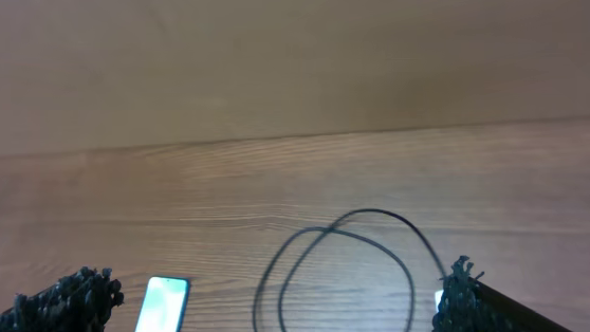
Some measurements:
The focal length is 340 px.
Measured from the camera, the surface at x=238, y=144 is 65.6cm away.
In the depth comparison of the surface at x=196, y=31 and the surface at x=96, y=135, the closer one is the surface at x=196, y=31.
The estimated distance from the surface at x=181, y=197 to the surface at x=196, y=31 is 31.2cm.
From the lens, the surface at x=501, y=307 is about 7.4cm away.
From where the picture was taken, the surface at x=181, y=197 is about 63.0cm away.
